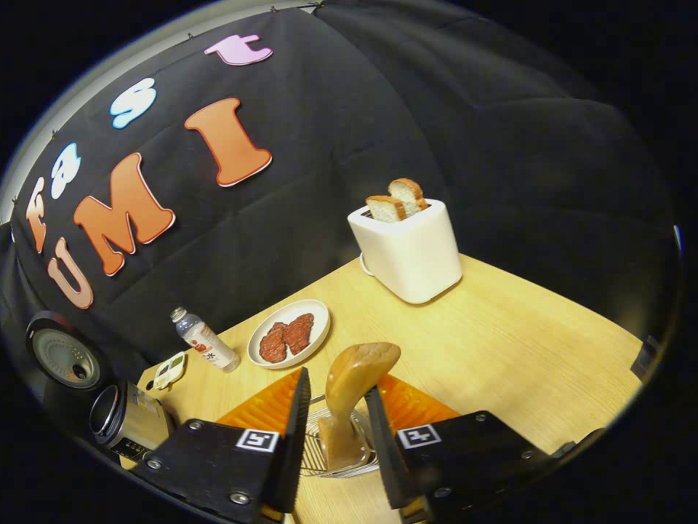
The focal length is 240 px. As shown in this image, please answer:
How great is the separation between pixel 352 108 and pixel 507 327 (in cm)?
70.9

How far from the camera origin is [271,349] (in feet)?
1.353

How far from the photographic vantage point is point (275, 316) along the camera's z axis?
1.700 ft

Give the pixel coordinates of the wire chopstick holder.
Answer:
(339, 457)

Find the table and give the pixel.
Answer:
(516, 349)

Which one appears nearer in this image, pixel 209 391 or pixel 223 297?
pixel 209 391

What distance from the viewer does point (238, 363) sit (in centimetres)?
42.4

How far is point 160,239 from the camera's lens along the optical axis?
501 millimetres

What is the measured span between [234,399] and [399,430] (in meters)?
0.406

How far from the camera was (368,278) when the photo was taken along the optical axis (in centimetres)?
53.5

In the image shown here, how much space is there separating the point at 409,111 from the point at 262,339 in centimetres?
84.8

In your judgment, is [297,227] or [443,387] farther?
[297,227]

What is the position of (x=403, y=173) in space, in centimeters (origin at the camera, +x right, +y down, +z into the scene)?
(17.2, -30.9, 66.3)

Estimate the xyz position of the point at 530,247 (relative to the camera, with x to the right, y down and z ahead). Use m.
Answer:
(0.528, -0.050, 0.523)

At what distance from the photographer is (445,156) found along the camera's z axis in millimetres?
606

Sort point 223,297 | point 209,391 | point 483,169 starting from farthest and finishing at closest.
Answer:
point 223,297, point 483,169, point 209,391

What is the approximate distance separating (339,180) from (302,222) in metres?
0.170

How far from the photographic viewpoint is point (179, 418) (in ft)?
0.943

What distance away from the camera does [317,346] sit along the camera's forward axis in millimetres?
380
